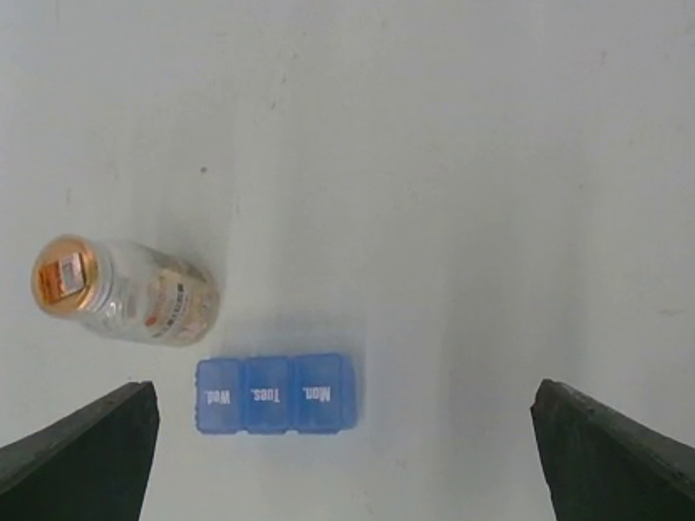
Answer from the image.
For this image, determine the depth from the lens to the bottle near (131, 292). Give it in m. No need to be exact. 0.32 m
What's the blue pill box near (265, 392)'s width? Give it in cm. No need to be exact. 4 cm
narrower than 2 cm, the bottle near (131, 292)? no
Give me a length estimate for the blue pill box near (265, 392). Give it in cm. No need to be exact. 9 cm
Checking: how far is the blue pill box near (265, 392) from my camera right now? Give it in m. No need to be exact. 0.33 m
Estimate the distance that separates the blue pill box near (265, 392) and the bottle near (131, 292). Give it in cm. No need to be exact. 8 cm
